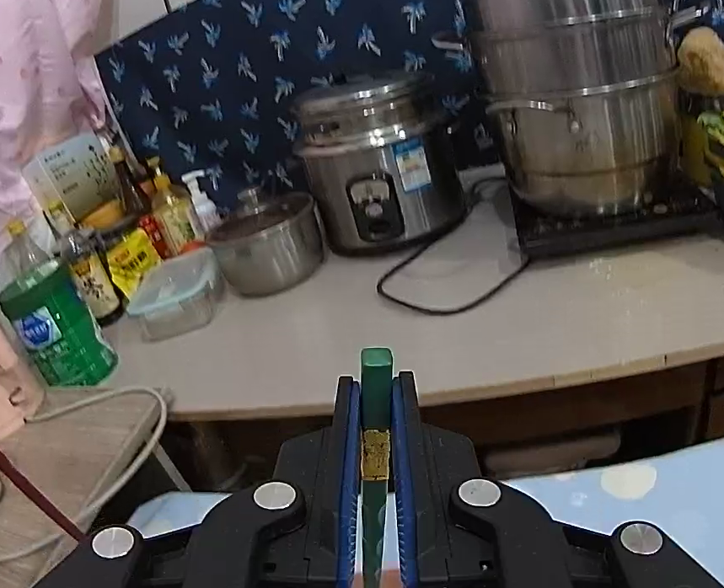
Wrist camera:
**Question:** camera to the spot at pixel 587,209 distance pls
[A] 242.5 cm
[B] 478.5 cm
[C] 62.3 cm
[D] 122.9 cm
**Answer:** C

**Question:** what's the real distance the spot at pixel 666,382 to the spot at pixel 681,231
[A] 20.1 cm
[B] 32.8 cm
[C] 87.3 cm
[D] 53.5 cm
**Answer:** A

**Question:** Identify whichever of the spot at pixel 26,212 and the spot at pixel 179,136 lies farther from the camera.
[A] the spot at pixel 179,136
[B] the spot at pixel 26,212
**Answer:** A

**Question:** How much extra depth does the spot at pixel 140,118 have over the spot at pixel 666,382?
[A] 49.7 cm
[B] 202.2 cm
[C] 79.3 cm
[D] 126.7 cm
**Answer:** A

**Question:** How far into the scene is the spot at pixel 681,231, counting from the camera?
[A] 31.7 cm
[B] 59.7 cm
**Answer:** B

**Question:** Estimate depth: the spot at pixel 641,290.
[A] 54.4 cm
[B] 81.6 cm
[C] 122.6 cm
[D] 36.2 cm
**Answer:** A

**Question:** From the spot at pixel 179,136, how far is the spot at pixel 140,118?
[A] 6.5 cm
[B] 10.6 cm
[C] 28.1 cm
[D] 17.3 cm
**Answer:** B

